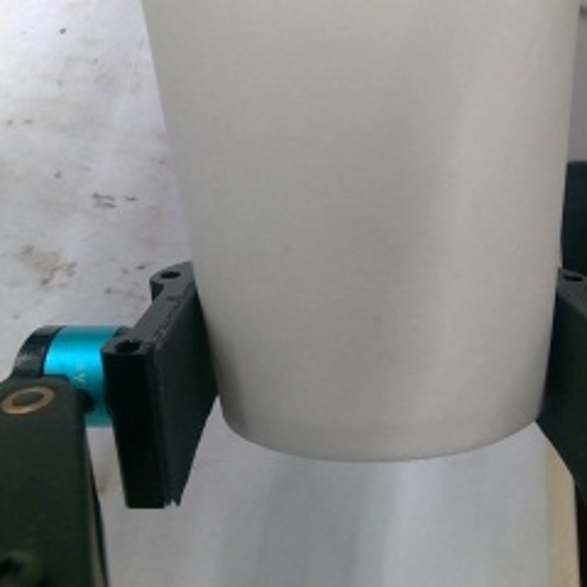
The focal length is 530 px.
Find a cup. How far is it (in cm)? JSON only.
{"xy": [375, 221], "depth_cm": 5.9}
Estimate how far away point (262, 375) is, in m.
0.069
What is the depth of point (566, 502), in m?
0.171
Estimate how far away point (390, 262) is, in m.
0.061
